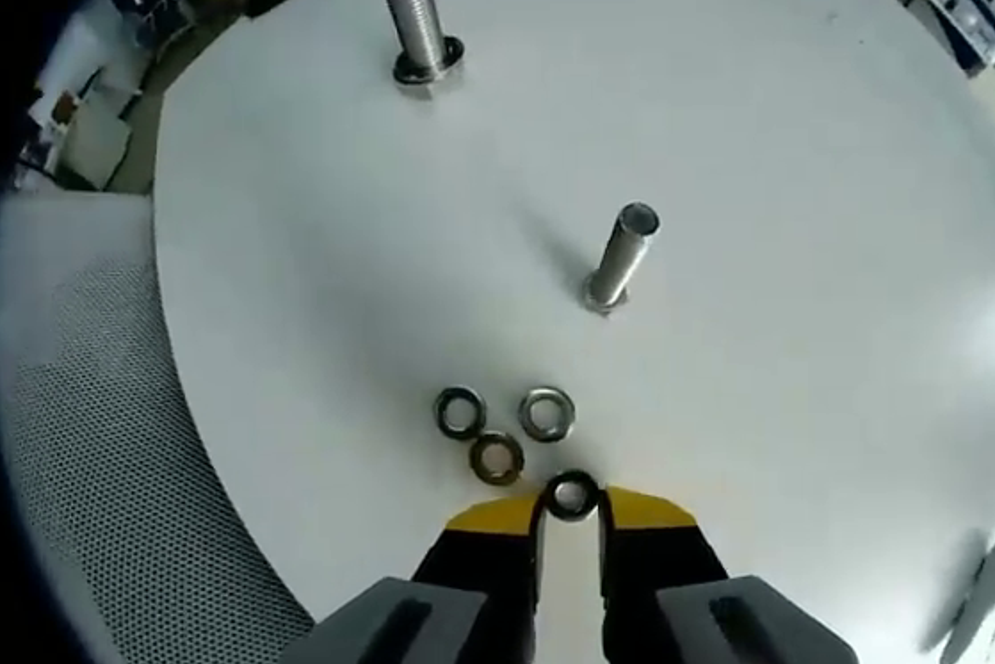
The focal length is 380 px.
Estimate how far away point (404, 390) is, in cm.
12.7
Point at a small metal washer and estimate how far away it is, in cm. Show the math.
Position in the image: (540, 396)
Edge pixels: (518, 414), (575, 414)
Span in the image = 575 − 518 = 57 px
True span ≈ 1.9 cm
Depth = focal length × true span ÷ span in the image = 380 × 1.9 ÷ 57 = 12.7 cm
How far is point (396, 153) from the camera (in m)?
0.146
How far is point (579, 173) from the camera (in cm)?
14.5
